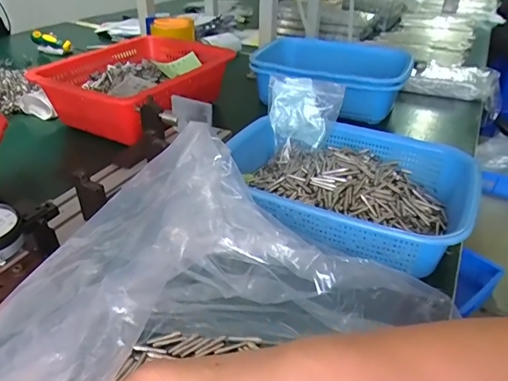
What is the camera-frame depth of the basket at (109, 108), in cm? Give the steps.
Opposite edges: (53, 107), (235, 54)
Actual size across the view ≈ 34.0 cm
Apparent size = √((235 - 53)² + (107 - 54)²) = 190 px
Focal length ≈ 420 px
Distance from the camera = focal length · actual size / apparent size = 420 · 34.0 / 190 = 75.2 cm
